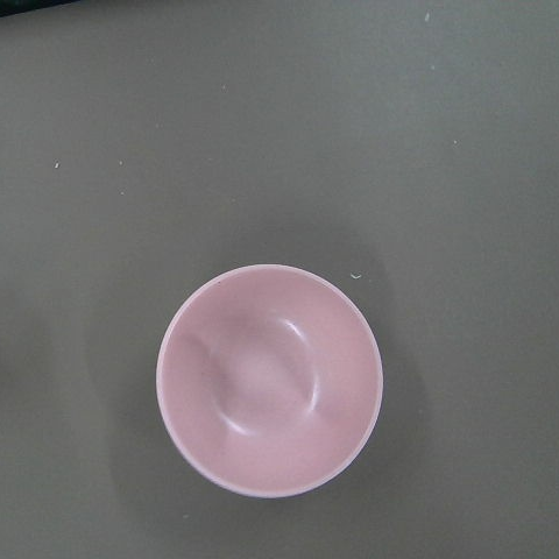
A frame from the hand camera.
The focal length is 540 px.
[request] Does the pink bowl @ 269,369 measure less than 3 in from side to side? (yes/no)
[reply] no
